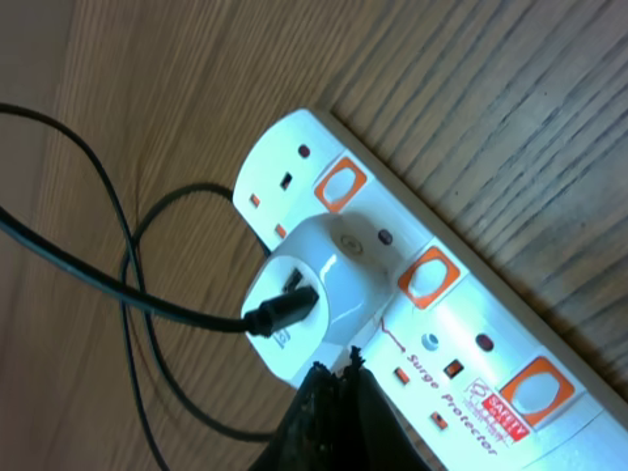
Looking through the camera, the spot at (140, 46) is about 30.2 centimeters away.
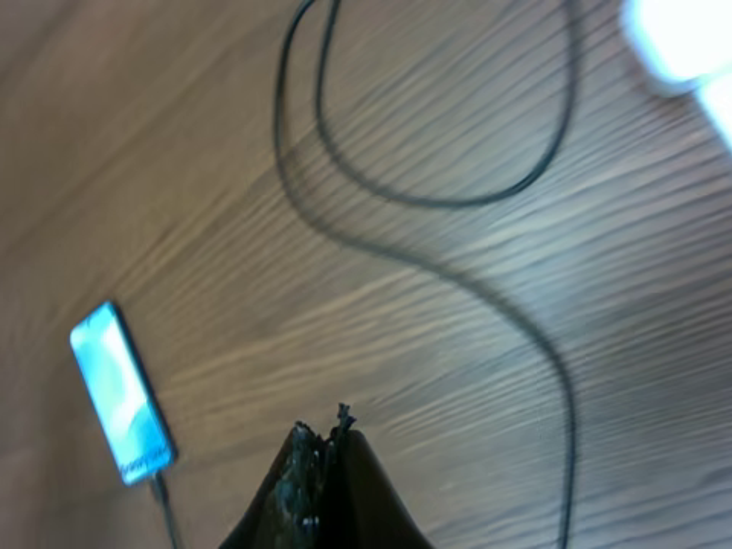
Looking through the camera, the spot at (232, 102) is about 38.5 centimeters away.
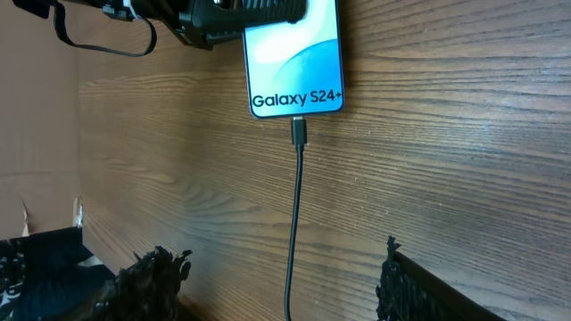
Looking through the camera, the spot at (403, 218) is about 23.6 centimeters away.
